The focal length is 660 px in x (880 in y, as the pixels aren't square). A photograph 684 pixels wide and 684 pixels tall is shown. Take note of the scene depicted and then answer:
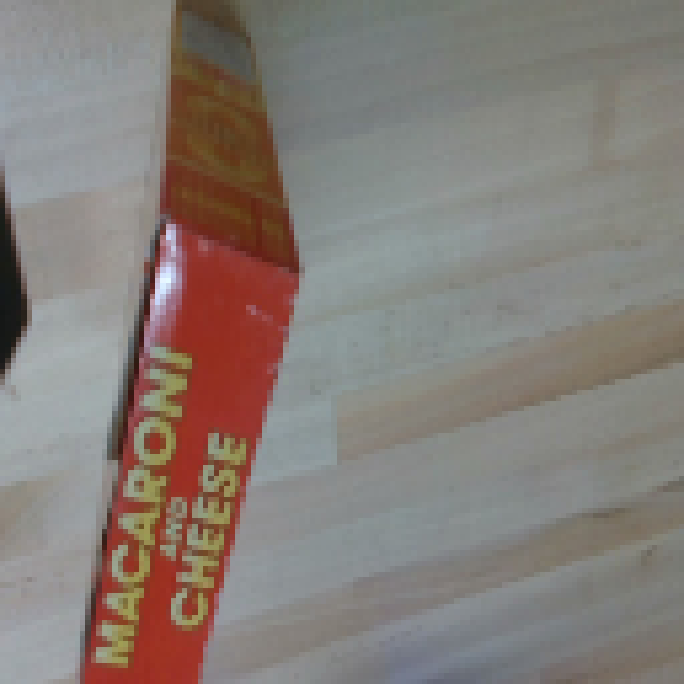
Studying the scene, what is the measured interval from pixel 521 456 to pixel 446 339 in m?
0.092

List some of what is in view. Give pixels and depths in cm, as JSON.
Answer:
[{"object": "box", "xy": [195, 456], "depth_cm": 16.9}]

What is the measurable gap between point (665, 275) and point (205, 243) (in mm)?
333

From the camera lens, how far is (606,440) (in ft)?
1.442

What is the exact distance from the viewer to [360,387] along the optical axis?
1.249ft

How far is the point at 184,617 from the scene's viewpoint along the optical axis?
186 mm

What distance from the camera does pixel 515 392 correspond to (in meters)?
0.408

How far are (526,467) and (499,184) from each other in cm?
15.2

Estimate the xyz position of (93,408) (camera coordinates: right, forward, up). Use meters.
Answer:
(-0.129, 0.343, -0.027)

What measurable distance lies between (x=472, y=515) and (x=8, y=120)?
0.318m

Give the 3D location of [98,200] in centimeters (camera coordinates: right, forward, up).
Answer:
(-11.2, 30.6, 4.8)

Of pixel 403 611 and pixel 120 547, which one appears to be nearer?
pixel 120 547

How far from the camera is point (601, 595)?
19.60 inches

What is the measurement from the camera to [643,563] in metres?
0.494

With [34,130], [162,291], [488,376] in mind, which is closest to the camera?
[162,291]

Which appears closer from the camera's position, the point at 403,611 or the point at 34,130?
the point at 34,130

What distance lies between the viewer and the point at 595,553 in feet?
1.571

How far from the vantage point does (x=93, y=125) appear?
11.58 inches
